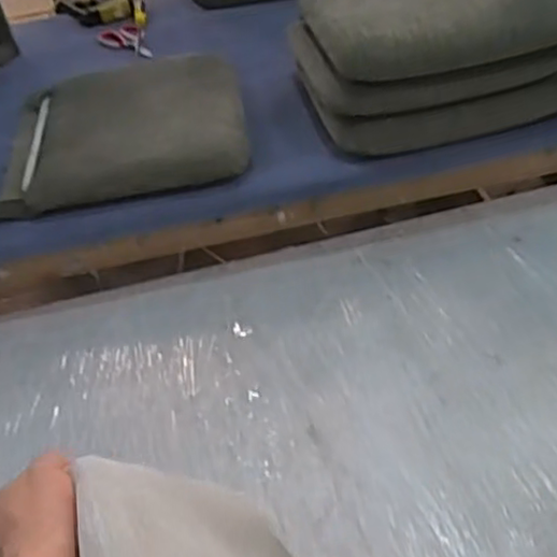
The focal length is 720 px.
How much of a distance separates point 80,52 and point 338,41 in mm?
807

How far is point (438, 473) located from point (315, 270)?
1.495 feet

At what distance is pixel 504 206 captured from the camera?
1.324 metres

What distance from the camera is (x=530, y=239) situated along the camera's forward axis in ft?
4.125

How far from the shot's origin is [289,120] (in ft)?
4.616

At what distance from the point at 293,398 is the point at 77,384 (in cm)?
34.8

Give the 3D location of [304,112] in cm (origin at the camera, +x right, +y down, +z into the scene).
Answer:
(5.2, -32.1, 141.4)

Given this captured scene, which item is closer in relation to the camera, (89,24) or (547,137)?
(547,137)

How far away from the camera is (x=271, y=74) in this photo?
5.153ft

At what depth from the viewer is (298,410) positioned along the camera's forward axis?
41.20 inches

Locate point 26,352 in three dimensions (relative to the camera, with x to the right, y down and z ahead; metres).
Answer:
(-0.419, 0.124, 1.221)

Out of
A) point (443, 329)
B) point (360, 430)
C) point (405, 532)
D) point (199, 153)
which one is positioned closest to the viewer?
point (405, 532)

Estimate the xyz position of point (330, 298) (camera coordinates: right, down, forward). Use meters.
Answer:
(0.088, 0.034, 1.209)

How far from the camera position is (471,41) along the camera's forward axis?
1.147m

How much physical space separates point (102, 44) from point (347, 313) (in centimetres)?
100.2

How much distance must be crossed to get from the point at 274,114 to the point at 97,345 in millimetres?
572

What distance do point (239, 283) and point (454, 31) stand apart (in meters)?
0.542

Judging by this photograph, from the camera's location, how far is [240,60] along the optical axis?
5.389ft

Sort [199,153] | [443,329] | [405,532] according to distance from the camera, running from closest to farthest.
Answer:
[405,532]
[443,329]
[199,153]

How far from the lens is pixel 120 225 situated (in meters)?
1.287

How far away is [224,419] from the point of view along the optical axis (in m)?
1.048

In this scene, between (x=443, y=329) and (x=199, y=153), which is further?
(x=199, y=153)

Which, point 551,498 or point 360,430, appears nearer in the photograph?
point 551,498
